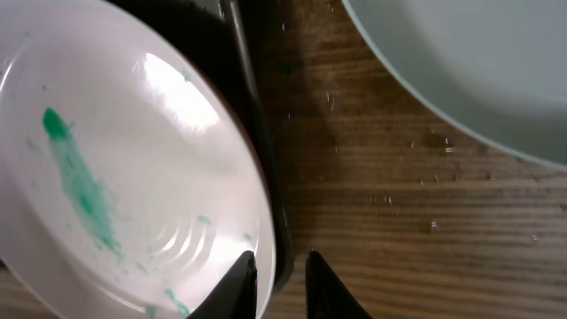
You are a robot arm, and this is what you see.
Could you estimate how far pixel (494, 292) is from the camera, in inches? 5
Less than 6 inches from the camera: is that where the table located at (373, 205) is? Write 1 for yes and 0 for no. 1
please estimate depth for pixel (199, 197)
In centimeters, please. 14
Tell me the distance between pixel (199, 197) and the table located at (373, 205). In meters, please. 0.08
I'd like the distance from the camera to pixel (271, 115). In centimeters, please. 12
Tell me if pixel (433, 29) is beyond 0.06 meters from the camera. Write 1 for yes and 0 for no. 1
